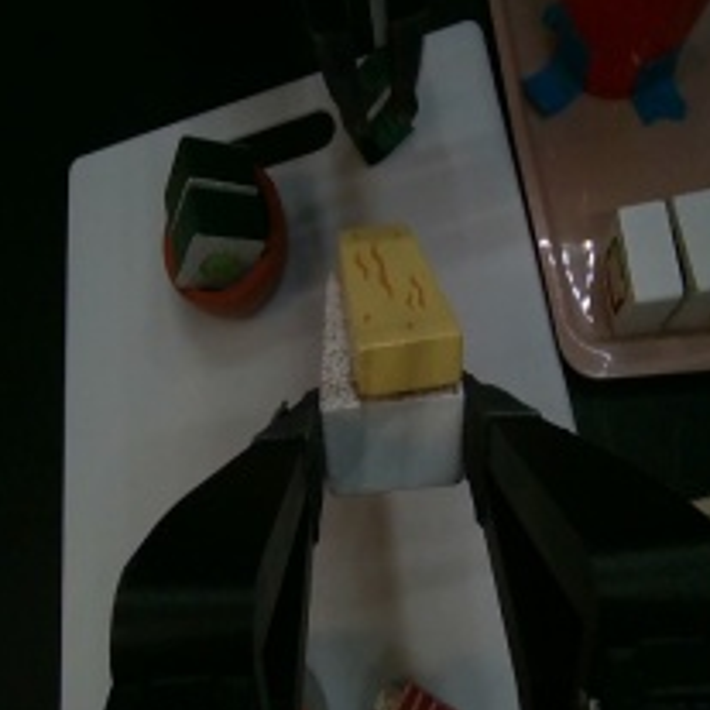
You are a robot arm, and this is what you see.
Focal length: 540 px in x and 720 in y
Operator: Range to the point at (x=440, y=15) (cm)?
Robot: It's roughly 28.6 cm from the lens.
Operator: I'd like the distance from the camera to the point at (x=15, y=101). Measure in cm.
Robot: The camera is 33.3 cm from the point at (x=15, y=101).
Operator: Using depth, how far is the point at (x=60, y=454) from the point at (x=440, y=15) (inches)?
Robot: My estimate is 10.2 in.
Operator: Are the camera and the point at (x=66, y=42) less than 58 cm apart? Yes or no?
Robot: Yes
